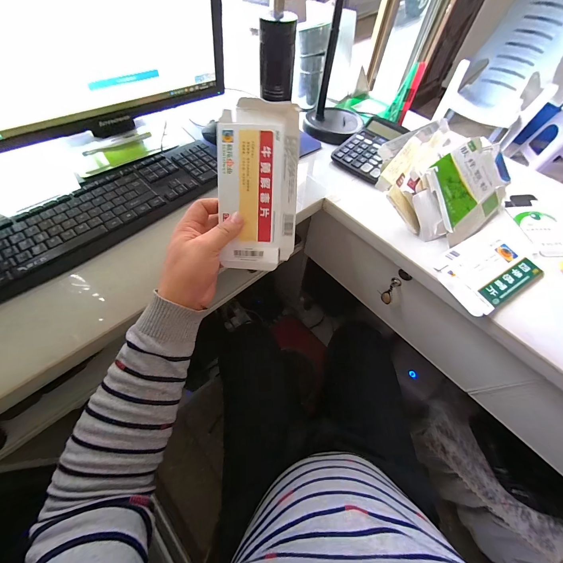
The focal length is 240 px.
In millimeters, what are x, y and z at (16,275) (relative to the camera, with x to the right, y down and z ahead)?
(-338, -7, 310)

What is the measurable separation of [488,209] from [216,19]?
1.853 ft

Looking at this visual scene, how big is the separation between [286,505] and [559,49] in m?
2.928

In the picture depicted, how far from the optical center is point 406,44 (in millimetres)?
1820

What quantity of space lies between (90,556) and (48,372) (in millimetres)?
177

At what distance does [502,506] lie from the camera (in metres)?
0.657

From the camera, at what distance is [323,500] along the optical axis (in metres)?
0.306

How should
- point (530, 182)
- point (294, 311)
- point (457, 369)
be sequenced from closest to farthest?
point (457, 369) → point (530, 182) → point (294, 311)

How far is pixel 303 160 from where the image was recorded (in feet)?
1.765

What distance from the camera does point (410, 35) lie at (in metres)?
1.773

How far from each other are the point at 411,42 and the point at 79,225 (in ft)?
8.333

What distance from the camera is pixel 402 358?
853mm

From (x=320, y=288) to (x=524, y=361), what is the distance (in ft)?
2.602

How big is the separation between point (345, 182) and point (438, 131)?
0.203 metres

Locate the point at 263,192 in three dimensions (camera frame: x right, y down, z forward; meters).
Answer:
(-0.021, -0.106, 0.288)

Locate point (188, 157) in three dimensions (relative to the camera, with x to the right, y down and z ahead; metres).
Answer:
(-0.172, -0.229, 0.451)

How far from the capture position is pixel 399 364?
85.4 centimetres

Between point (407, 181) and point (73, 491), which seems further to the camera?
point (407, 181)

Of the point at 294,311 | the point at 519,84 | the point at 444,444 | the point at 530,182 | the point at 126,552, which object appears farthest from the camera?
the point at 519,84

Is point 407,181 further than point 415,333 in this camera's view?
No

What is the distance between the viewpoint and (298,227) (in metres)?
0.624

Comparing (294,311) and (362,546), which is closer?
(362,546)

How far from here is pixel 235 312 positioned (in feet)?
3.087
